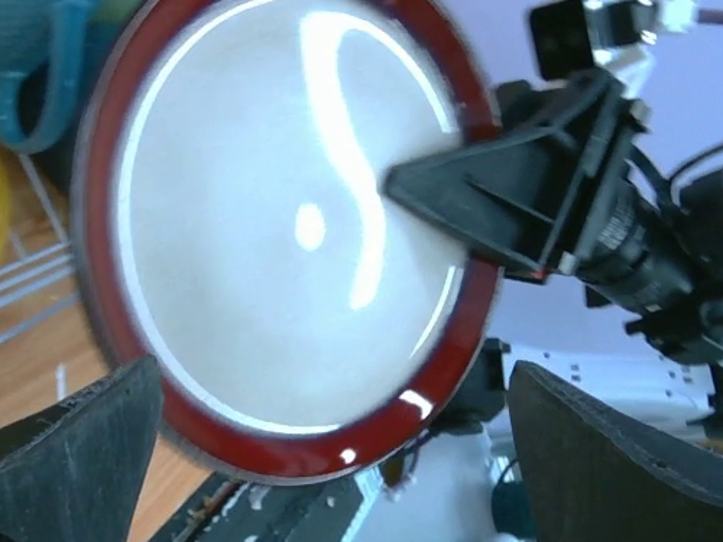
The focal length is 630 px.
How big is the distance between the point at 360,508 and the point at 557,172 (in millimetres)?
422

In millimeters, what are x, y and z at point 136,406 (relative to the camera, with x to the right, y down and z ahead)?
(-45, 27, 123)

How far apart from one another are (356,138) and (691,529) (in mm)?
201

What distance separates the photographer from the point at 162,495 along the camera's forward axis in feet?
1.313

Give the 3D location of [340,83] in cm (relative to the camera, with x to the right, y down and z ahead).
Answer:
(-0.8, -7.2, 24.3)

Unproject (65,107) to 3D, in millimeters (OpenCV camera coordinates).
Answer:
(-143, -79, 298)

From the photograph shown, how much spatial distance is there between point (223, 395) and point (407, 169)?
0.115m

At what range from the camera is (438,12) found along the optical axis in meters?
0.253

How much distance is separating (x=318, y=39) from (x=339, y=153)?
1.67 inches

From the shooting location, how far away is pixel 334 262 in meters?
0.247

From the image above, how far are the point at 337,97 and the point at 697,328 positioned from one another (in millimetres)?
263

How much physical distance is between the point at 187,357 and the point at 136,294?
28mm

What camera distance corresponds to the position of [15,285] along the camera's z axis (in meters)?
0.343

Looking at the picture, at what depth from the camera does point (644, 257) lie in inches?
13.18

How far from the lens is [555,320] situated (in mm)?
887

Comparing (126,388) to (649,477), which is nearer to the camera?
(649,477)

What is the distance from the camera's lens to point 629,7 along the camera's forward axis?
0.318m

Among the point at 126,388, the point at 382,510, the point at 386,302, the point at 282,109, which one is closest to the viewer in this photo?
the point at 126,388

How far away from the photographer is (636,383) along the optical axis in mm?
572

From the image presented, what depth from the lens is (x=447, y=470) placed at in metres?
0.792

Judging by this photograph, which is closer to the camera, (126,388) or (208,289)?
(126,388)

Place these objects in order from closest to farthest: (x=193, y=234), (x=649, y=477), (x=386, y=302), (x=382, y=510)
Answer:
(x=649, y=477)
(x=193, y=234)
(x=386, y=302)
(x=382, y=510)

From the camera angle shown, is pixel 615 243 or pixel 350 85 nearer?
pixel 350 85
